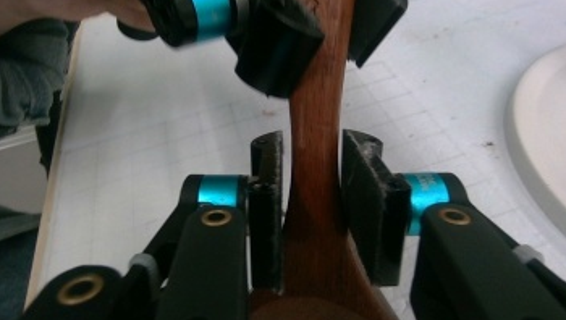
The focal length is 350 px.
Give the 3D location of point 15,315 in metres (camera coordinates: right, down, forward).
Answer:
(-0.184, 0.107, 0.241)

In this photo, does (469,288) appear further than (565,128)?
No

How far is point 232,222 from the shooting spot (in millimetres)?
63

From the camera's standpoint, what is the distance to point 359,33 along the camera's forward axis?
97 mm

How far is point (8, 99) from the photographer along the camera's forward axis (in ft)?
0.67

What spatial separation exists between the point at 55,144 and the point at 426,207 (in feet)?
0.85

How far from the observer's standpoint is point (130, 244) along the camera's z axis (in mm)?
189

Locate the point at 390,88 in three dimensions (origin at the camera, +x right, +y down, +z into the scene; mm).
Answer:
(75, -50, 244)

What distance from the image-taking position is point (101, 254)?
0.614ft

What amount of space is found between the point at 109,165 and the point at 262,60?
186 millimetres

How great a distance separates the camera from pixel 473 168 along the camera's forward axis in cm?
19.5

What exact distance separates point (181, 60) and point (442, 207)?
27.2cm

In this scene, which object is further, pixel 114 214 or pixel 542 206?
pixel 114 214

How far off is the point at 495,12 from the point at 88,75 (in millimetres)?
350

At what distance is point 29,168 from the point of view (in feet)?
3.73

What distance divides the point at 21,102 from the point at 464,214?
24.5cm

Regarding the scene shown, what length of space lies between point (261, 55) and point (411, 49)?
0.23 m

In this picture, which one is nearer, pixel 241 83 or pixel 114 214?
pixel 114 214

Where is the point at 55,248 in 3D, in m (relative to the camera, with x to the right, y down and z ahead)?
(-0.126, 0.049, 0.193)

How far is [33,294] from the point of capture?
179 mm

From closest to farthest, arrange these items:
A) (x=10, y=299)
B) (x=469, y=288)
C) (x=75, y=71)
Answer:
(x=469, y=288), (x=10, y=299), (x=75, y=71)

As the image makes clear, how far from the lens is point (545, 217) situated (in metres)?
0.17

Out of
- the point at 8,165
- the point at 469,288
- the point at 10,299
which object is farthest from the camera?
the point at 8,165
